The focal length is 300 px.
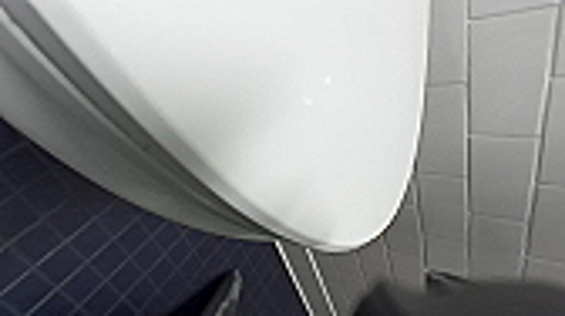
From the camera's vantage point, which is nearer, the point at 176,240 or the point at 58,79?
the point at 58,79

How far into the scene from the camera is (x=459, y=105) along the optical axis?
417 mm

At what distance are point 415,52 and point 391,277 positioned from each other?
0.587 metres

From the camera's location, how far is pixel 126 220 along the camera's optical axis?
0.552m

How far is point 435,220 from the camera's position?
552mm

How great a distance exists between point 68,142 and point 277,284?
0.908 m

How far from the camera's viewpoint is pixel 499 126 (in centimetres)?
40.4

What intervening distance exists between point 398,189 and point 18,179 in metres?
0.508

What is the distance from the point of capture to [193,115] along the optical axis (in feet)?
0.345

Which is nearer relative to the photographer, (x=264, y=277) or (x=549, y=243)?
(x=549, y=243)

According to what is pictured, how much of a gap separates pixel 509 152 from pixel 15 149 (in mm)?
695

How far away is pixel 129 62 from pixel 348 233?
17.7 centimetres

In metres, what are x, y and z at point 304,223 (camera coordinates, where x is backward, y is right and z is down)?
(-0.168, 0.015, 0.032)

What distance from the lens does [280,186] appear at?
150mm

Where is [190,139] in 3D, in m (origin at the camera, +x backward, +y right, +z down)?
(-0.104, -0.030, -0.009)

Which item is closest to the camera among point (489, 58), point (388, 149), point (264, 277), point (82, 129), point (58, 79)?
point (58, 79)

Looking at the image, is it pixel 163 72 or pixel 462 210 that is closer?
pixel 163 72

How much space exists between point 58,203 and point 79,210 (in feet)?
0.103

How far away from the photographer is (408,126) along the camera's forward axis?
0.310 m

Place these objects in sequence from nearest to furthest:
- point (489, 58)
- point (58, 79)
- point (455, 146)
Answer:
point (58, 79)
point (489, 58)
point (455, 146)

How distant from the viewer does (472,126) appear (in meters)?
0.423

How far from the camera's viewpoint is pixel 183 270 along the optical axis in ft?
2.162

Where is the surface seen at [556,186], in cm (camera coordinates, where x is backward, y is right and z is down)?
(-40.9, 38.2, 2.7)
